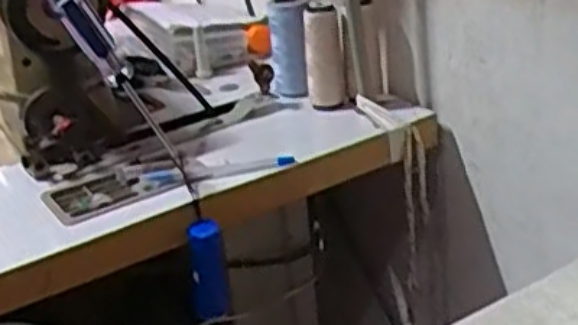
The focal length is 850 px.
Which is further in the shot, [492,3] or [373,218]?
[373,218]

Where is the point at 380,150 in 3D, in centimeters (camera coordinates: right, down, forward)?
(9.7, -1.2, 88.7)

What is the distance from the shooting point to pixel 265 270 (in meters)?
0.94

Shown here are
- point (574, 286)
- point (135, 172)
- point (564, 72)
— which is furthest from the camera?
point (135, 172)

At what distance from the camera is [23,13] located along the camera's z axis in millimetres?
903

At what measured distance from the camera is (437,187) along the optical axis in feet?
3.10

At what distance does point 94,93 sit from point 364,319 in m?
0.48

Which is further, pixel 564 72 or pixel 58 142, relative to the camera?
pixel 58 142

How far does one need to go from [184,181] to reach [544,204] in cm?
34.6

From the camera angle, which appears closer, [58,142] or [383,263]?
[58,142]

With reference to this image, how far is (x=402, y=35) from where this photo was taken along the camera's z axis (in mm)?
975

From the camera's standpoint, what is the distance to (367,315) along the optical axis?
1154mm

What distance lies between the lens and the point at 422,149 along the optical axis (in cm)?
91.3

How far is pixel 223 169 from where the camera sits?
0.82m

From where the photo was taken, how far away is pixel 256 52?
1155 mm

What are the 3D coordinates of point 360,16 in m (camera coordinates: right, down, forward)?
(0.078, -0.159, 0.918)

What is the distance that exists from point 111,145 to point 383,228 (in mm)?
367

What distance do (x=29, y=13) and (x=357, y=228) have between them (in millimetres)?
465

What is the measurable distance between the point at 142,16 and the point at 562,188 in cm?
70.3

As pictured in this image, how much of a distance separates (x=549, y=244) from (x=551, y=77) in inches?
6.58

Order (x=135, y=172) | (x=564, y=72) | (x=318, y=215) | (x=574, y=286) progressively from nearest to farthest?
(x=574, y=286) → (x=564, y=72) → (x=135, y=172) → (x=318, y=215)

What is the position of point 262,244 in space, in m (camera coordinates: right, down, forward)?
(-0.029, 0.090, 0.930)

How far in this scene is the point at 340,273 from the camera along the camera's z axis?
43.64 inches
